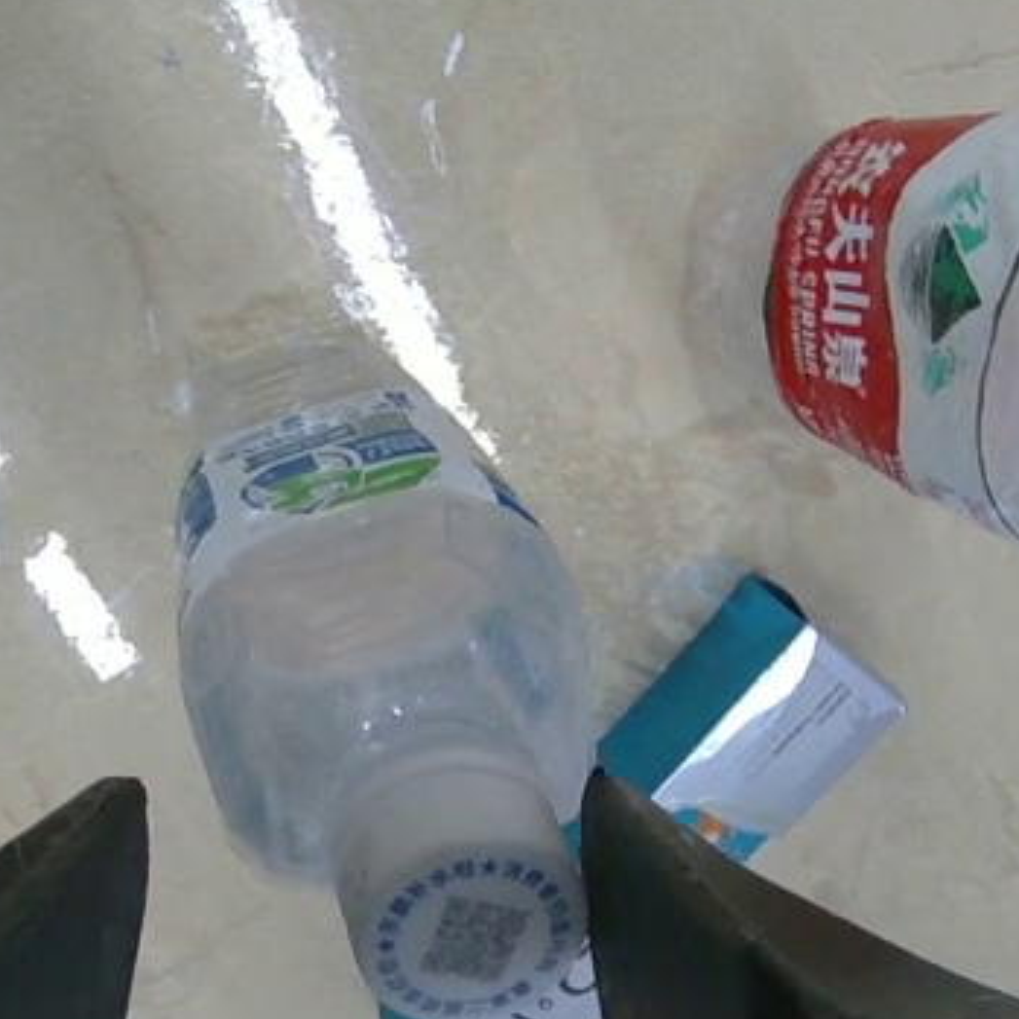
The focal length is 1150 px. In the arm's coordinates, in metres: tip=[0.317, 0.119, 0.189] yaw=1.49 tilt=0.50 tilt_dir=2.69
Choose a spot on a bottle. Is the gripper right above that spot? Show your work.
Bottle: at (383, 649)
Going straight down, the gripper lands at: (360, 792)
Offset right in the image ~ 0.006 m
Offset up in the image ~ 0.015 m
Image right, in the arm's axes = (cos(yaw), sin(yaw)) = (cos(1.49), sin(1.49)) = (0.081, 0.997)
Image up, in the arm's axes = (-sin(yaw), cos(yaw)) = (-0.997, 0.081)
Move = offset right * image right + offset up * image up = 0.006 * (0.081, 0.997) + 0.015 * (-0.997, 0.081) = (-0.014, 0.007) m
New position = tip + move = (0.317, 0.119) + (-0.014, 0.007) = (0.303, 0.126) m
Distance to move = sqrt((-0.014)**2 + 0.007**2) = 0.016 m
Lined up (within 0.02 m)? 0.016 < 0.02, so yes
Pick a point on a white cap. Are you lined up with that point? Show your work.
White cap: at (459, 877)
Going straight down, the gripper lands at: (360, 792)
Offset right in the image ~ 0.007 m
Offset up in the image ~ 0.003 m
Image right, in the arm's axes = (cos(yaw), sin(yaw)) = (cos(1.49), sin(1.49)) = (0.081, 0.997)
Image up, in the arm's axes = (-sin(yaw), cos(yaw)) = (-0.997, 0.081)
Move = offset right * image right + offset up * image up = 0.007 * (0.081, 0.997) + 0.003 * (-0.997, 0.081) = (-0.002, 0.007) m
New position = tip + move = (0.317, 0.119) + (-0.002, 0.007) = (0.315, 0.126) m
Distance to move = sqrt((-0.002)**2 + 0.007**2) = 0.007 m
Lined up (within 0.02 m)? 0.007 < 0.02, so yes
